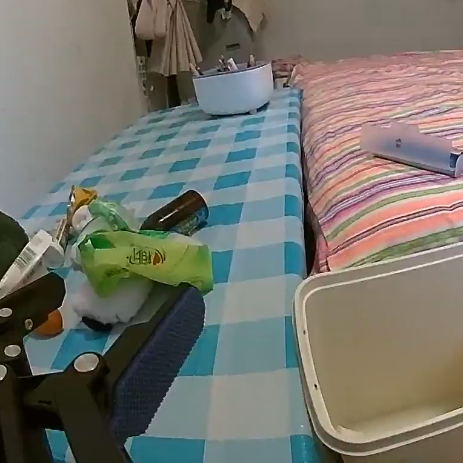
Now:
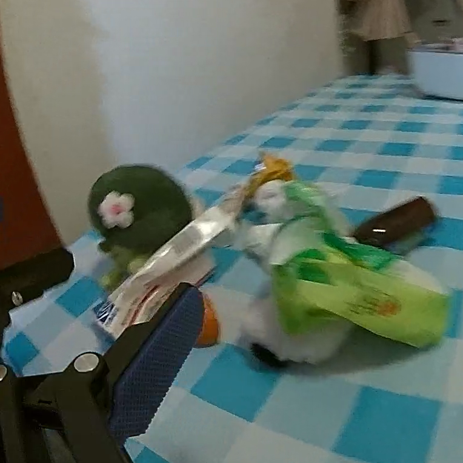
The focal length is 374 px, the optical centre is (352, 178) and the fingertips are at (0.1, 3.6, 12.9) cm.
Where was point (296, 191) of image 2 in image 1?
[98, 207]
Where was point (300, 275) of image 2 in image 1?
[93, 246]
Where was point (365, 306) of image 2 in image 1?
[140, 258]
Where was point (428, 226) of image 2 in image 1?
[201, 211]
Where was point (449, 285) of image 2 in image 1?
[220, 249]
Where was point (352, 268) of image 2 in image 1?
[128, 235]
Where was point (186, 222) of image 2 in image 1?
[24, 245]
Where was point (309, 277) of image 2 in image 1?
[98, 246]
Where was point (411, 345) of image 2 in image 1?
[188, 288]
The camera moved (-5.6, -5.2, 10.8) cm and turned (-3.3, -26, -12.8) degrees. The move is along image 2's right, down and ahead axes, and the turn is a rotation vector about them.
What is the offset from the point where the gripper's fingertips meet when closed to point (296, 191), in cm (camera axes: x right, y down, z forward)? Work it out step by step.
In image 1: (98, 207)
Lens distortion: too large to triangulate
Estimated depth ~ 36.8 cm
Right of the camera = (x - centre x) * depth / focal length = (296 - 352) * 36.8 / 374 = -5.5 cm
Down from the camera = (y - centre y) * depth / focal length = (191 - 178) * 36.8 / 374 = 1.3 cm
Offset = (right, down, depth) - fingertips = (-5.5, 1.3, 36.8) - (0.1, 3.6, 12.9) = (-5.6, -2.3, 23.9) cm
Between the fingers? no
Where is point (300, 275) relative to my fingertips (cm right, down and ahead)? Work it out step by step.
In image 1: (93, 246)
Lens distortion: large, but it mostly cancels out here
Without the rotation = (93, 246) rotated by (3.3, 26, 12.8) degrees = (290, 182)
Parallax in y = 182 - 275 = -93 px
Pixels from centre = 182 - 178 = 4 px
Depth = (focal length * move down - pixels from centre * move ahead) / parallax = (374 * (-5.2) - 4 * 10.8) / (-93) = (-1944.8 - 43.2) / (-93) = -1988 / (-93) = 21.4 cm
Right of the camera ~ -3.0 cm
Down from the camera ~ 5.7 cm
Offset = (right, down, depth) - fingertips = (-3.0, 5.7, 21.4) - (0.1, 3.6, 12.9) = (-3.1, 2.1, 8.5) cm
Between the fingers? no
